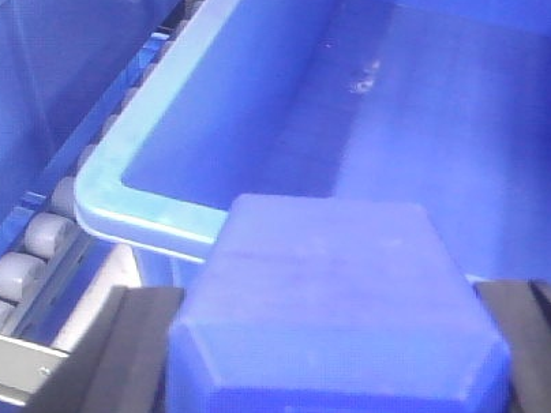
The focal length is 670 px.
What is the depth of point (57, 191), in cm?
48.2
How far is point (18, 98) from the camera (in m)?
0.42
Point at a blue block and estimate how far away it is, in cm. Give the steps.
Location: (338, 357)
Edges: (169, 345), (503, 345)
Size in the image = 503 - 169 = 334 px
True size ≈ 3.9 cm
Depth = focal length × true size / size in the image = 670 × 3.9 / 334 = 7.8 cm
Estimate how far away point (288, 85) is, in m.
0.53
